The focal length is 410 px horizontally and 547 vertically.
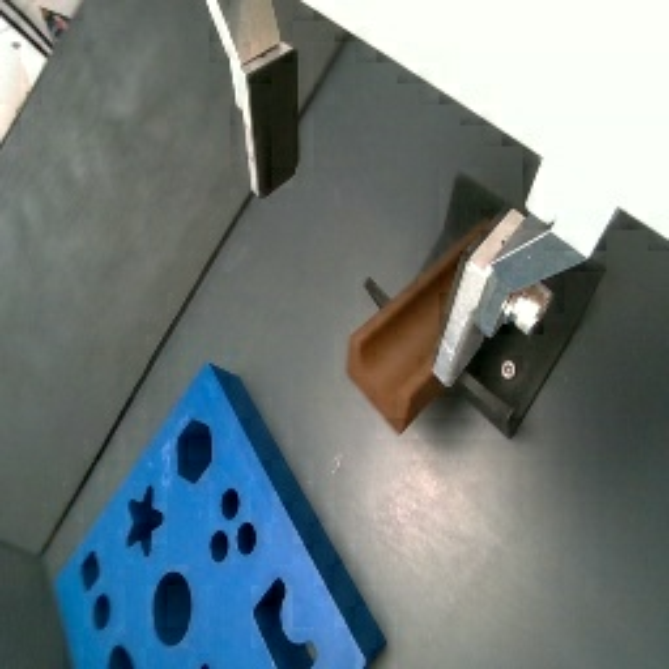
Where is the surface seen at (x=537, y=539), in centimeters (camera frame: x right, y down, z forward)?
(14.8, 10.7, 28.6)

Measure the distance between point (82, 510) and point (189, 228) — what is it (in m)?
0.28

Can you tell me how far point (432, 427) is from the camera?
0.33 meters

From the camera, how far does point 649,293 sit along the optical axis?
290mm

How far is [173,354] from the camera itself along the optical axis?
1.526 feet

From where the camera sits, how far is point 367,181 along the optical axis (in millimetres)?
409

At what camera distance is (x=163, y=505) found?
36.3cm

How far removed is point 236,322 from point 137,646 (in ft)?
0.78

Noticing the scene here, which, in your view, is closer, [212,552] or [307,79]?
[212,552]

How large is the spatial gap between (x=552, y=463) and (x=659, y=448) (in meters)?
0.06

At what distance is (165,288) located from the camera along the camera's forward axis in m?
0.46

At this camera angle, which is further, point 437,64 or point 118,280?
point 118,280

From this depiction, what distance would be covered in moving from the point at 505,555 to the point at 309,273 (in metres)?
0.25

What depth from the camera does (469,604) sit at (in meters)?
0.29

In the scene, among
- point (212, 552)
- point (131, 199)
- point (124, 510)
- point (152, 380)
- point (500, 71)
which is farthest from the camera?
point (152, 380)

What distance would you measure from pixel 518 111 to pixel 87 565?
46.0 cm

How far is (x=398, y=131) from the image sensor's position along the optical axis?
0.41 m

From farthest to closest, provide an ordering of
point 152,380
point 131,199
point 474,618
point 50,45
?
1. point 50,45
2. point 152,380
3. point 131,199
4. point 474,618

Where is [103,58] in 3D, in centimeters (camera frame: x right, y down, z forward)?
(-22.2, -20.8, 40.3)

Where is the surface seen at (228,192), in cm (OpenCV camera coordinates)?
(-10.9, -12.1, 45.5)

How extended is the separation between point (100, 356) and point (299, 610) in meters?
0.31

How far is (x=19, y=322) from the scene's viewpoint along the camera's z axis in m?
0.43

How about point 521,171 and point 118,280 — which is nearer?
point 521,171
